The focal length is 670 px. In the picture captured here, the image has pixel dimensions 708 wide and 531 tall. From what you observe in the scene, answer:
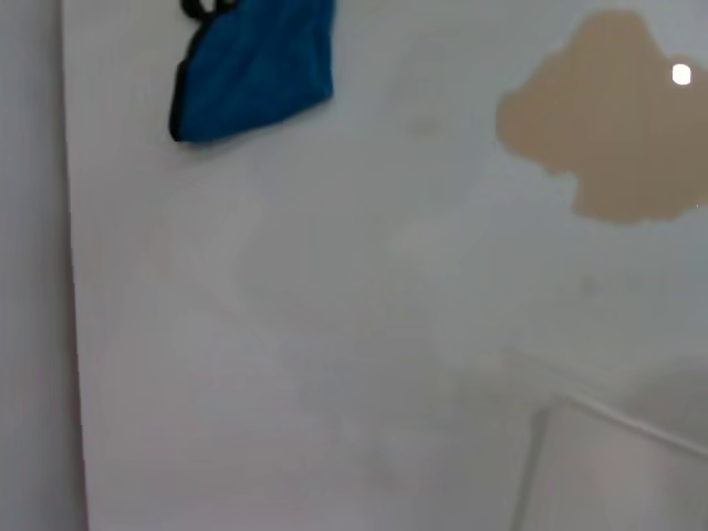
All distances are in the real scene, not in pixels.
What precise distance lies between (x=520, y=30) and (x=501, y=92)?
0.04m

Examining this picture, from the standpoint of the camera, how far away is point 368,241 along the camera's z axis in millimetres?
403

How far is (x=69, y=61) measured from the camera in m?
0.49

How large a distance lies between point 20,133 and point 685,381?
1.445 ft

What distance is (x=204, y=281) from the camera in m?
0.44

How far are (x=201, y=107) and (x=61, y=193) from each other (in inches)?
5.10

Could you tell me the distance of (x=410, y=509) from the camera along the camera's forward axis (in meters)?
0.38

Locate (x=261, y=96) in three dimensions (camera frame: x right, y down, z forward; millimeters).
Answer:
(-54, -109, 429)

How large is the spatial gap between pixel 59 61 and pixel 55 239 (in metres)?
0.13

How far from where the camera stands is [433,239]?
0.39m

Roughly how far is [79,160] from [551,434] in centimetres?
36.0

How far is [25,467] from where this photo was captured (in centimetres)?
44.1

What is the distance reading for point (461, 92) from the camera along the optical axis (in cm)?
39.5

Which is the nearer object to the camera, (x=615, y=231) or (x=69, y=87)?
(x=615, y=231)

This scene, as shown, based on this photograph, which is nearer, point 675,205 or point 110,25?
point 675,205

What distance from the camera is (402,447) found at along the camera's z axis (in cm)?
38.1

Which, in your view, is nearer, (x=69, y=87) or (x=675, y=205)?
(x=675, y=205)

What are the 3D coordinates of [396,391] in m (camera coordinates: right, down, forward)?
(0.029, 0.070, 0.387)

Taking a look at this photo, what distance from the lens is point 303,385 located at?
40.6 centimetres

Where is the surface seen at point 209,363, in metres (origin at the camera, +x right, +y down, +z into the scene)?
(-0.087, 0.061, 0.429)

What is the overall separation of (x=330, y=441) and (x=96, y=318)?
0.19m
